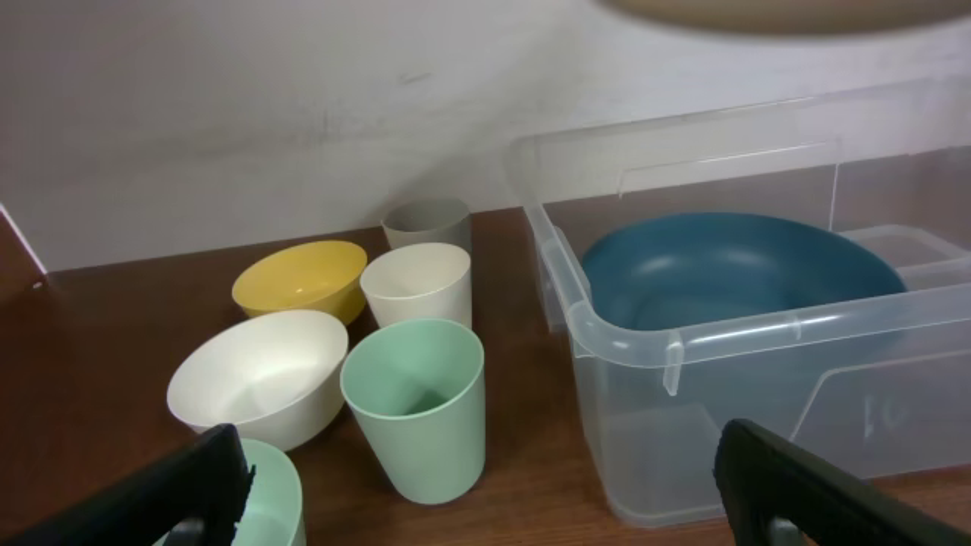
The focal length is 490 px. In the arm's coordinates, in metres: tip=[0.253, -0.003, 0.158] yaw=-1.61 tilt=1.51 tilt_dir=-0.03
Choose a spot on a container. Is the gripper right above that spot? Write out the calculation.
Container: at (844, 372)
Spot straight below the gripper: below the picture
Gap right in the picture ≈ 0.132 m
Gap up in the picture ≈ 0.080 m
Picture right, in the arm's axes = (cos(yaw), sin(yaw)) = (cos(-1.61), sin(-1.61)) = (-0.039, -0.999)
Picture up, in the arm's axes = (-sin(yaw), cos(yaw)) = (0.999, -0.039)
Move = gap right × picture right + gap up × picture up = 0.132 × (-0.039, -0.999) + 0.080 × (0.999, -0.039) = (0.075, -0.135) m
New position = tip + move = (0.253, -0.003) + (0.075, -0.135) = (0.328, -0.138) m
Distance to move = √(0.075² + (-0.135)²) = 0.154 m
Lined up (within 0.02 m)? 0.154 ≥ 0.02, so no
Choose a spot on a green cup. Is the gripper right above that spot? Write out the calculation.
Green cup: at (413, 381)
Spot straight below the gripper: below the picture
Gap right in the picture ≈ -0.059 m
Gap up in the picture ≈ 0.160 m
Picture right, in the arm's axes = (cos(yaw), sin(yaw)) = (cos(-1.61), sin(-1.61)) = (-0.039, -0.999)
Picture up, in the arm's axes = (-sin(yaw), cos(yaw)) = (0.999, -0.039)
Move = gap right × picture right + gap up × picture up = -0.059 × (-0.039, -0.999) + 0.160 × (0.999, -0.039) = (0.162, 0.053) m
New position = tip + move = (0.253, -0.003) + (0.162, 0.053) = (0.415, 0.050) m
Distance to move = √(0.162² + 0.053²) = 0.170 m
Lined up (within 0.02 m)? 0.170 ≥ 0.02, so no
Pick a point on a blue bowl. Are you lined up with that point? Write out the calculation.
Blue bowl: at (686, 270)
Spot straight below the gripper: below the picture
Gap right in the picture ≈ 0.150 m
Gap up in the picture ≈ 0.293 m
Picture right, in the arm's axes = (cos(yaw), sin(yaw)) = (cos(-1.61), sin(-1.61)) = (-0.039, -0.999)
Picture up, in the arm's axes = (-sin(yaw), cos(yaw)) = (0.999, -0.039)
Move = gap right × picture right + gap up × picture up = 0.150 × (-0.039, -0.999) + 0.293 × (0.999, -0.039) = (0.287, -0.161) m
New position = tip + move = (0.253, -0.003) + (0.287, -0.161) = (0.540, -0.164) m
Distance to move = √(0.287² + (-0.161)²) = 0.329 m
Lined up (within 0.02 m)? 0.329 ≥ 0.02, so no
